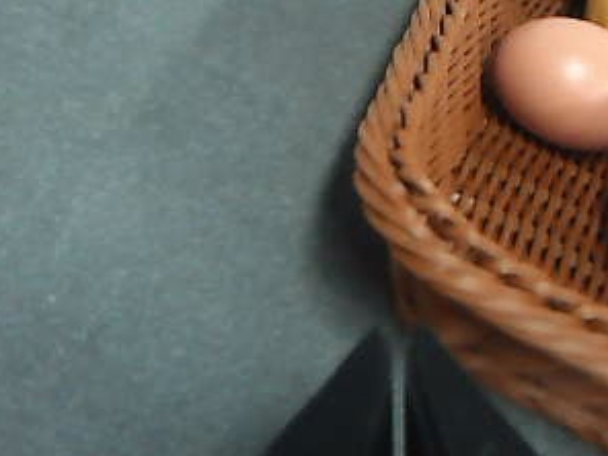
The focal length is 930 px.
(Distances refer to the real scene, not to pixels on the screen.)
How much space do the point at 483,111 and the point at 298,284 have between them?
0.102 meters

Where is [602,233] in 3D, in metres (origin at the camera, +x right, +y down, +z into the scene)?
(0.100, 0.002, 0.306)

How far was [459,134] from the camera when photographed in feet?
0.975

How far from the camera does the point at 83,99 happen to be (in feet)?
0.913

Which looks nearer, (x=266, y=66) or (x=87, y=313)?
(x=87, y=313)

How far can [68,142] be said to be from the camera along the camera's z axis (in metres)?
0.267

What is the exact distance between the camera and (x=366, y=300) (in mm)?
266

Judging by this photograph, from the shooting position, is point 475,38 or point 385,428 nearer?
point 385,428

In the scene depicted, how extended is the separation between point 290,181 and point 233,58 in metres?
0.055

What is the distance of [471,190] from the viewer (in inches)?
11.60

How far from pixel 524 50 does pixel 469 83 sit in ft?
0.071

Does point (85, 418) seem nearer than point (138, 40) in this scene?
Yes

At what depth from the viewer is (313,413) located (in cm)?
10.0

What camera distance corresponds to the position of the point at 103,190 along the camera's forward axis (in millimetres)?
261

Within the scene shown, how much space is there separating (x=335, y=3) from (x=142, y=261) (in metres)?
0.152

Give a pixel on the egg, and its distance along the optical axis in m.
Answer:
(570, 81), 0.296 m

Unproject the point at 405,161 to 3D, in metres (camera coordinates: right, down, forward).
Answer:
(0.023, -0.015, 0.208)

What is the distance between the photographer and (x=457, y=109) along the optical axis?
11.47 inches
